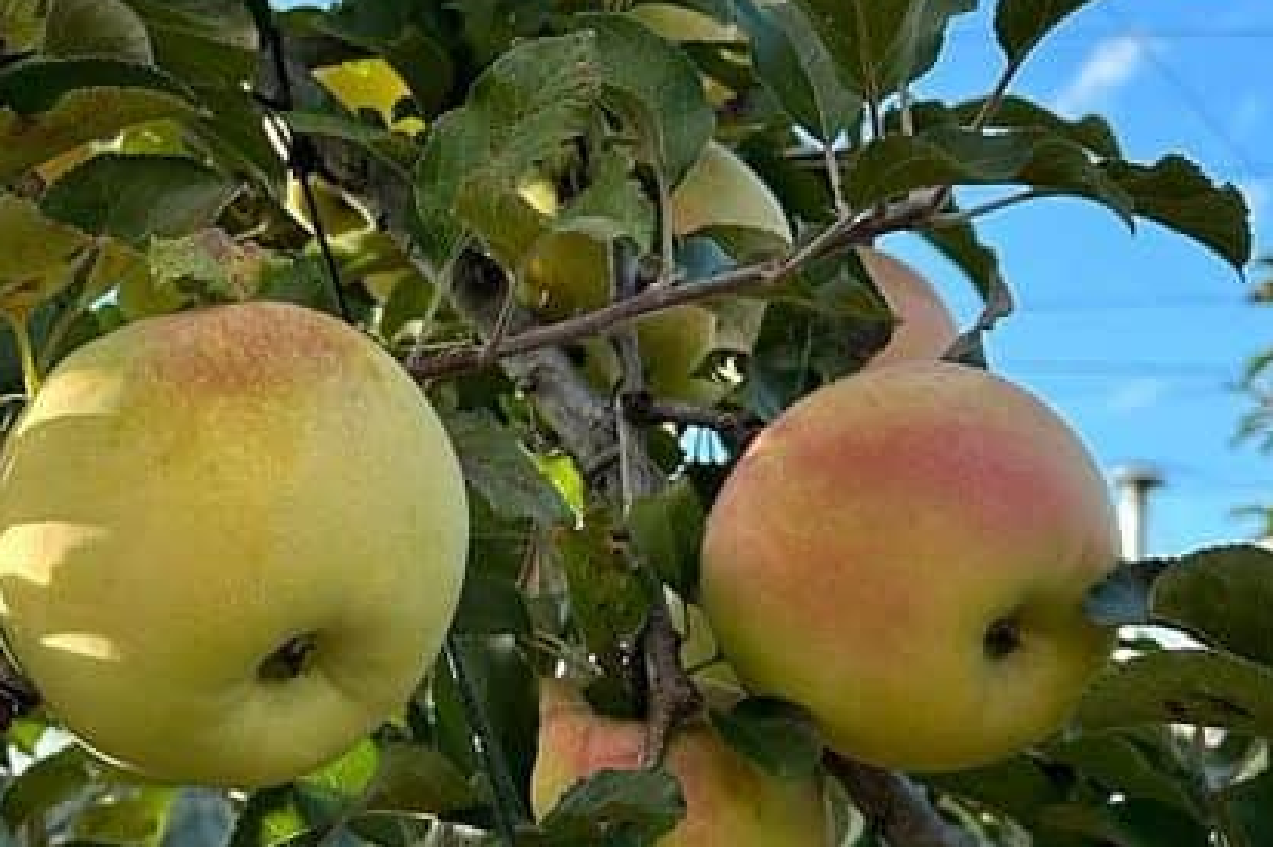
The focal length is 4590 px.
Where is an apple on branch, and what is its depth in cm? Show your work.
Position in the image: (226, 543)
Edges: (81, 737), (374, 343)
Apparent size = √((374 − 81)² + (737 − 343)²) = 491 px
Actual size ≈ 8.5 cm
Depth = focal length × actual size / apparent size = 4590 × 8.5 / 491 = 79.5 cm
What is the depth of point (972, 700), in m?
0.955
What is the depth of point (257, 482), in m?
0.774
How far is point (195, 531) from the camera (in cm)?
77.5
